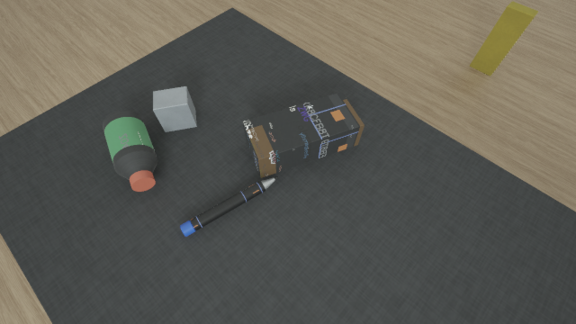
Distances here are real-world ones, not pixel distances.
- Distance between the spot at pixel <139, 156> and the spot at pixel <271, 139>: 18.0 centimetres
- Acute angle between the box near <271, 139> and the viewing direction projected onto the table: 68°
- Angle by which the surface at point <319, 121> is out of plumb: 90°
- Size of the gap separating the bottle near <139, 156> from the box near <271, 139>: 13.1 centimetres
